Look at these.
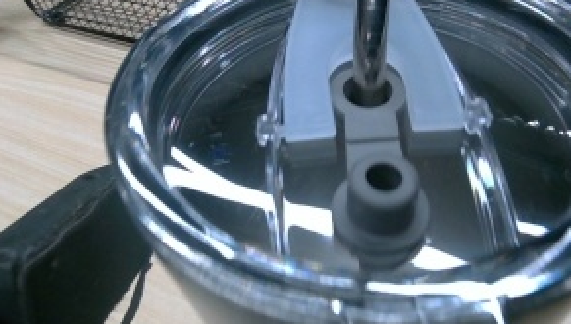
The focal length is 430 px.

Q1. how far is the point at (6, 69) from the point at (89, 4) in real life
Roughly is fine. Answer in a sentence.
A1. A string stretched from the point at (89, 4) to the point at (6, 69) would measure 11 centimeters.

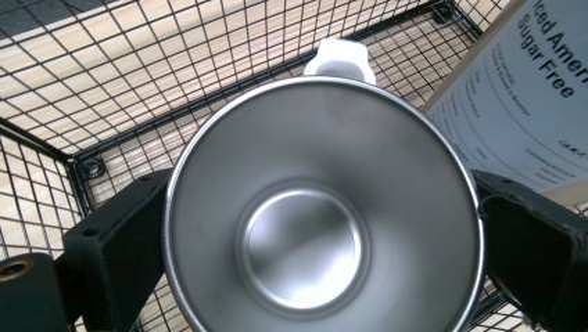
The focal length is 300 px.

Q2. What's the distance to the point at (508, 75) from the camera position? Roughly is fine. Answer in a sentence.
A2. The point at (508, 75) has a depth from the camera of 10 centimeters.

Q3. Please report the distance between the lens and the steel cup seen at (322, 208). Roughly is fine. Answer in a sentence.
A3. Looking through the camera, the steel cup seen at (322, 208) is about 11 centimeters away.

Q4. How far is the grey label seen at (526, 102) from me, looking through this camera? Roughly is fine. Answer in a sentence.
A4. Seen from the camera, the grey label seen at (526, 102) lies at a depth of 10 centimeters.

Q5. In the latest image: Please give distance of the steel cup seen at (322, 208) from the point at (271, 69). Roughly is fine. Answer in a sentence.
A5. From the steel cup seen at (322, 208) to the point at (271, 69) it is 14 centimeters.

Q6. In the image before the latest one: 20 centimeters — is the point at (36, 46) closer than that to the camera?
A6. Nope.

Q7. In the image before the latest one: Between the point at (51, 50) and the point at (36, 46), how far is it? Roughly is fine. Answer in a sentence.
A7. The point at (51, 50) lies at a distance from the point at (36, 46) of about 2 centimeters.

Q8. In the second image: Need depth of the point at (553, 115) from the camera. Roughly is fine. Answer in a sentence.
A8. The distance between the lens and the point at (553, 115) is 9 centimeters.

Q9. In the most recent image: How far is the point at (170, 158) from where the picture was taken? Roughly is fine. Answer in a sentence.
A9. The distance from the camera to the point at (170, 158) is 20 centimeters.

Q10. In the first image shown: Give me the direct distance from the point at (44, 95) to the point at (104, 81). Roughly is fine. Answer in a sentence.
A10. As the crow flies, the point at (44, 95) to the point at (104, 81) is 5 centimeters.

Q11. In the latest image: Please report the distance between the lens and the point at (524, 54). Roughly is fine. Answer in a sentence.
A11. The point at (524, 54) is at a depth of 10 centimeters.

